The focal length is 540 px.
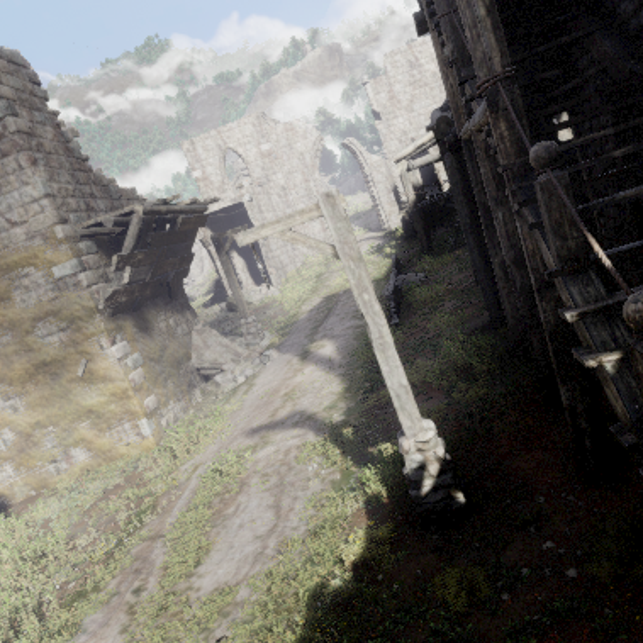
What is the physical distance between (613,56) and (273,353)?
14.3 meters

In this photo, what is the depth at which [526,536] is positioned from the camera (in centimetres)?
670

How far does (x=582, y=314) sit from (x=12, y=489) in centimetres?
1654

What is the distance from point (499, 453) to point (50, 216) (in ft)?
40.4

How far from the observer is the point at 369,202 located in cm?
5856

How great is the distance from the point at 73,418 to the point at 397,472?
1044 centimetres

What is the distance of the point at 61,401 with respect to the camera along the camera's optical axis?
51.0 feet

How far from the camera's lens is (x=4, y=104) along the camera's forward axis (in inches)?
550

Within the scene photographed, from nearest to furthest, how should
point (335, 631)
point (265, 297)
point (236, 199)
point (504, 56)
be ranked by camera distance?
point (504, 56) → point (335, 631) → point (265, 297) → point (236, 199)

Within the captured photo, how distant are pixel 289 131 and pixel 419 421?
32709 millimetres

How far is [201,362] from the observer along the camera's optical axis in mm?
19266

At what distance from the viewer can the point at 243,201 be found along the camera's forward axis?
33167 millimetres

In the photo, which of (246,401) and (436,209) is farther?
(436,209)

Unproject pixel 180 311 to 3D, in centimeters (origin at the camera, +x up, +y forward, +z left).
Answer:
(44, 1981, 488)

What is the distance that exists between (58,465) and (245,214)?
25.1 metres

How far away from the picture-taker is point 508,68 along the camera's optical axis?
19.5 feet

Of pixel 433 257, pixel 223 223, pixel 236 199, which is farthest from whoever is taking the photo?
pixel 223 223

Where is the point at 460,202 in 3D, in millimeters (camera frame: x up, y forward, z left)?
(3096, 13568, -3628)

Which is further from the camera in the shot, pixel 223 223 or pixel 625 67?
pixel 223 223

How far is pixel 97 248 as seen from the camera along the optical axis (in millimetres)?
15900

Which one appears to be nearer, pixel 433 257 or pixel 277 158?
pixel 433 257

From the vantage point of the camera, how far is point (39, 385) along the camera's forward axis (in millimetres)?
15514

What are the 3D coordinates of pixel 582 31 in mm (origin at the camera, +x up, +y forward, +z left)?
(4195, 7261, -3776)
